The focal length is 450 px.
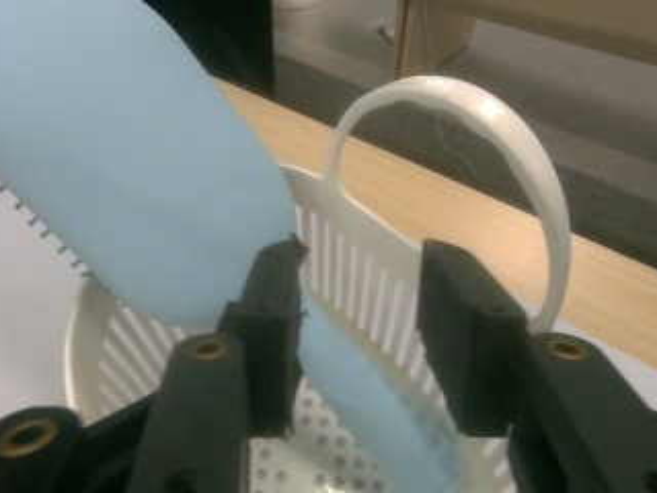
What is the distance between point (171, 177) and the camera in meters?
0.129

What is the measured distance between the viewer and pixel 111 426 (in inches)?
2.39

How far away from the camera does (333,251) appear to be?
7.44 inches

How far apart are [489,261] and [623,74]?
6.586 ft

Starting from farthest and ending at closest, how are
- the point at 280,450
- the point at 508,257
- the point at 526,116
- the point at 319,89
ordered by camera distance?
the point at 319,89 → the point at 526,116 → the point at 508,257 → the point at 280,450

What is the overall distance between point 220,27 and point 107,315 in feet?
4.686

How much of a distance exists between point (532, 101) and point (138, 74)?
1.826 m

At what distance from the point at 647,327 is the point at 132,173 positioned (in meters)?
0.306

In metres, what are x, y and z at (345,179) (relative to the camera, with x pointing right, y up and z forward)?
(0.014, 0.053, 0.354)

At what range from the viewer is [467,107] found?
0.114 m

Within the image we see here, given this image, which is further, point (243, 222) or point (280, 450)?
point (280, 450)

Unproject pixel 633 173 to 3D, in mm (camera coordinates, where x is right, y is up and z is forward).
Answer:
(957, 229, 1410)

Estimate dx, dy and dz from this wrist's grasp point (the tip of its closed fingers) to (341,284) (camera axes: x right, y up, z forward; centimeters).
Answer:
(-0.1, -1.0, 8.3)

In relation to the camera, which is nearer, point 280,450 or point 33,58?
point 33,58

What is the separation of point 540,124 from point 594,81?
0.440 metres

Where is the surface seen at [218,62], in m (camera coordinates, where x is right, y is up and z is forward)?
(-0.352, 0.590, 1.420)

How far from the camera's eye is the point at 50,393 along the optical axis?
0.736 feet

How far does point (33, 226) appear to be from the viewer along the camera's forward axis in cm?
30.0

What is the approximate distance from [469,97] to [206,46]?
1.424 metres

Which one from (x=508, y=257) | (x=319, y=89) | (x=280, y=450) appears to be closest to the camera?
(x=280, y=450)

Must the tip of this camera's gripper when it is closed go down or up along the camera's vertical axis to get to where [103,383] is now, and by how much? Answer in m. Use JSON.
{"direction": "down", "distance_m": 0.032}

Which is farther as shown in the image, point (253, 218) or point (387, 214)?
point (387, 214)

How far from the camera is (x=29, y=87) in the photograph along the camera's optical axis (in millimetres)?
109

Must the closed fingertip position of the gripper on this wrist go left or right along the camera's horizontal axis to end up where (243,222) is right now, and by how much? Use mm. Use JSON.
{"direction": "left", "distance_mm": 34}

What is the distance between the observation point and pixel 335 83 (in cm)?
182.5

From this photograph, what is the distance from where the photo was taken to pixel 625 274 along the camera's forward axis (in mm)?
308

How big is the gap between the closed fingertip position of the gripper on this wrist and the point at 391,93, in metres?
0.054
